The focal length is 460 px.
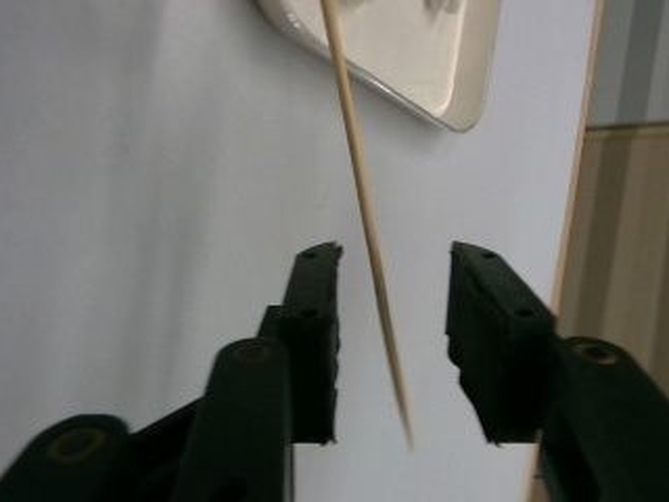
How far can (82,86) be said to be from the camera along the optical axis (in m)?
0.118

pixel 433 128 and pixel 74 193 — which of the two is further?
pixel 433 128

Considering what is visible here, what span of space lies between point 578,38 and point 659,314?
0.918 m

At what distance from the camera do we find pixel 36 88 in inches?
4.36

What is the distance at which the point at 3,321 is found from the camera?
0.112m

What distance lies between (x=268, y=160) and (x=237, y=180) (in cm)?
1.6

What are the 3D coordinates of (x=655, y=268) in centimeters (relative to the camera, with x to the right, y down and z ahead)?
(76.6, 4.2, 104.4)

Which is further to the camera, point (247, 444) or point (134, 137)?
point (134, 137)

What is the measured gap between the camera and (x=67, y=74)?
0.378ft

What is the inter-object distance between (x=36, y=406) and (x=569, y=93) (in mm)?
434

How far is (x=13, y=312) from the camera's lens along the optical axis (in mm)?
113

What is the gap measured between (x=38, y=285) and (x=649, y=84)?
1.546 metres

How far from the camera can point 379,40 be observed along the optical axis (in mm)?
196

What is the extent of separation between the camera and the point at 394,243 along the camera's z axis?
0.742 feet

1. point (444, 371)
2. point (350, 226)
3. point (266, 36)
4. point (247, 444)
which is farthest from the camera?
point (444, 371)

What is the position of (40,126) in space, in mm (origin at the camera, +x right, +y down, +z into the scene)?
(-71, -30, 112)

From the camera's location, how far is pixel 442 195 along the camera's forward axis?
0.834 feet
